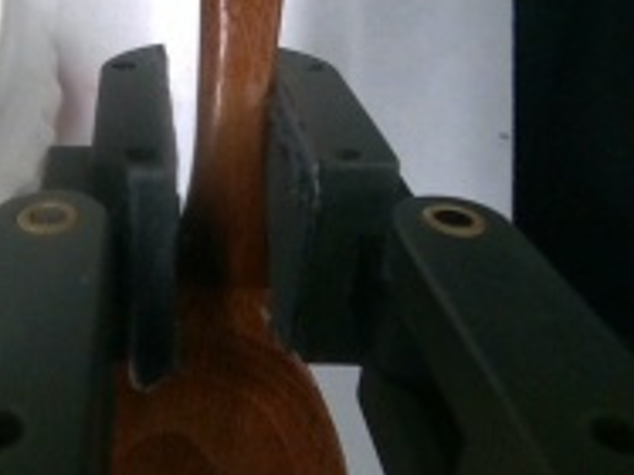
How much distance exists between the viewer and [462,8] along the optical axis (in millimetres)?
186

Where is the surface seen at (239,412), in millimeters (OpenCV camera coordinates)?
(-11, 23, 101)

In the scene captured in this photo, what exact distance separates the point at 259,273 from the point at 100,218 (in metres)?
0.031

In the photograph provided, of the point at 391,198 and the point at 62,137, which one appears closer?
the point at 391,198

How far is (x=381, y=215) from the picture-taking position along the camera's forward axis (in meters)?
0.085

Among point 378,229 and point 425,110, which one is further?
point 425,110

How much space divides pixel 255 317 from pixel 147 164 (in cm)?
3.0

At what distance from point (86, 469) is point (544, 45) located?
23.7cm

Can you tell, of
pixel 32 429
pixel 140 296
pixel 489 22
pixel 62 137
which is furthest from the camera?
pixel 489 22

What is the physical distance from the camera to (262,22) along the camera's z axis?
0.091 meters

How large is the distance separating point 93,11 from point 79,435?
141 millimetres

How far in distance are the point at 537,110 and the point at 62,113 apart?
154mm

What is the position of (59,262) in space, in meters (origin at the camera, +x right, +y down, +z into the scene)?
(-0.025, 0.003, 0.068)

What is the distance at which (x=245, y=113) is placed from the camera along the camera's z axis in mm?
95

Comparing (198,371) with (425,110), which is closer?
(198,371)

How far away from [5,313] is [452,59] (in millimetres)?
146

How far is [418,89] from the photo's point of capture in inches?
7.18

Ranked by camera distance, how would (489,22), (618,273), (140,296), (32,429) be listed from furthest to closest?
1. (618,273)
2. (489,22)
3. (140,296)
4. (32,429)

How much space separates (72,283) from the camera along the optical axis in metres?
0.066

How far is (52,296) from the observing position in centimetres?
6.3

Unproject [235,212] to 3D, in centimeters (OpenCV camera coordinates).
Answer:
(-1.1, -0.3, 10.0)

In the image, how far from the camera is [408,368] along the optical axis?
0.080 meters

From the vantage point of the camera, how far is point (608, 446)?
59 millimetres
